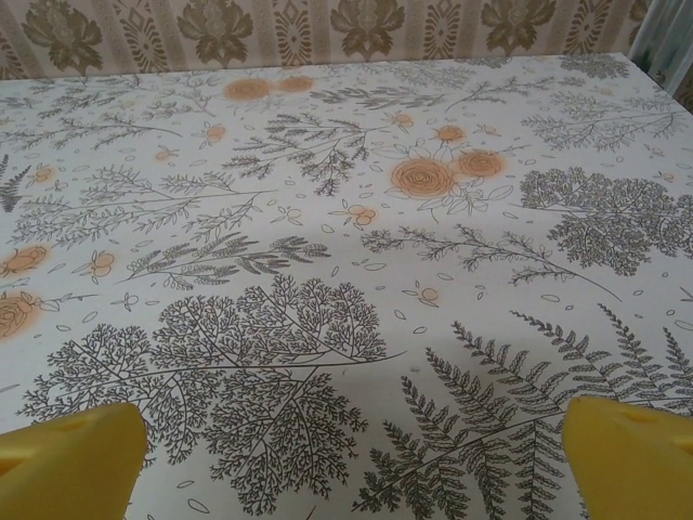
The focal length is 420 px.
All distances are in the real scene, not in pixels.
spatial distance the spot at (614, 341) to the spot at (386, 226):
12.5 cm
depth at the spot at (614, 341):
19.0 cm
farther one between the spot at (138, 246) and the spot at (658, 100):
The spot at (658, 100)
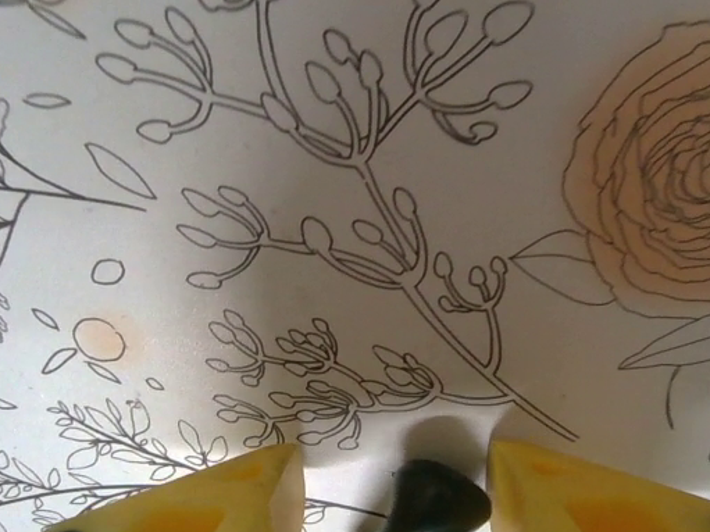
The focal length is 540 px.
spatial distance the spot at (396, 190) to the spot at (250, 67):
2.5 cm
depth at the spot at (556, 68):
6.4 cm
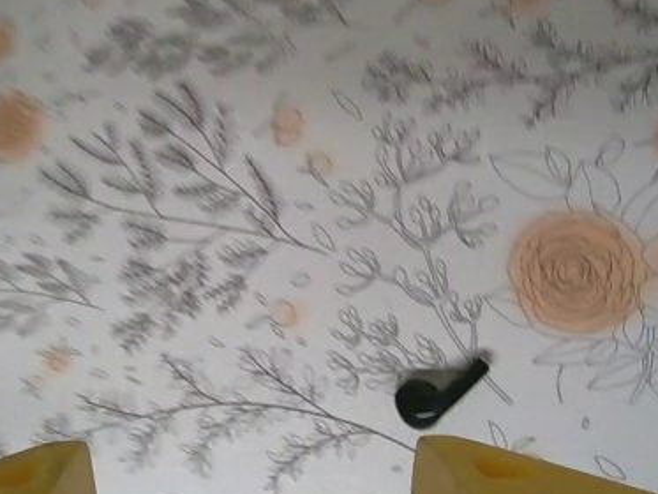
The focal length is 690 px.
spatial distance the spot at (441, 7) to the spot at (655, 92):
7.2 cm
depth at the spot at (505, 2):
23.2 cm
